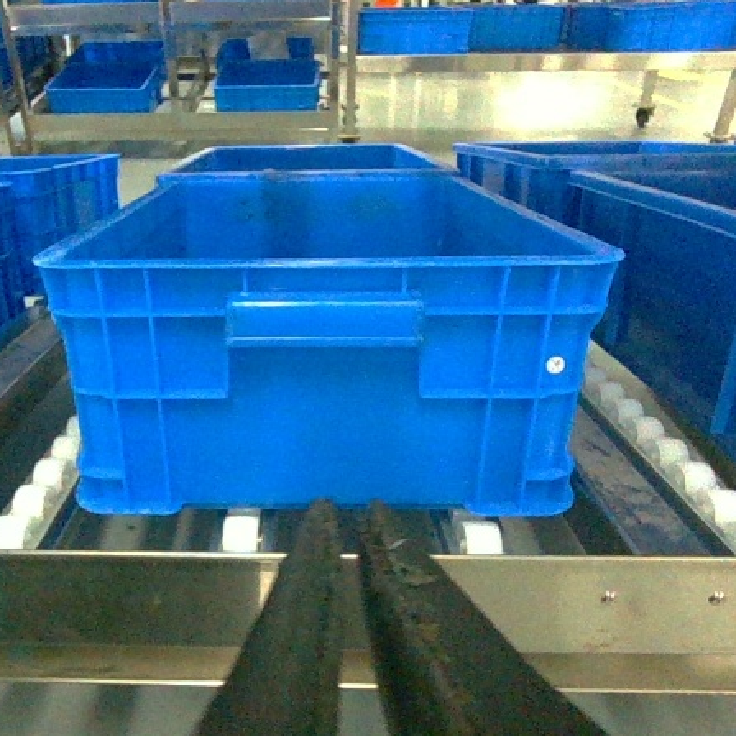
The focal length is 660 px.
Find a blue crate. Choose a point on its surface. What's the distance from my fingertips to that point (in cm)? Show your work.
Where the fingertips would meet: pixel (336, 527), depth ≈ 10.1 cm
Blue crate: pixel (262, 331), depth ≈ 34.6 cm
Ahead = object depth − fingertip depth = 34.6 − 10.1 = 24.5 cm
Right of the fingertips ≈ -1.7 cm
Down from the fingertips ≈ -4.8 cm
Straight-line distance = √(ahead² + right² + down²) = √(24.5² + (-1.7)² + (-4.8)²) = 25.0 cm
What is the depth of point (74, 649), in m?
0.390
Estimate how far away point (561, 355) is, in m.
0.365
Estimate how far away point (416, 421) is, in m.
0.383
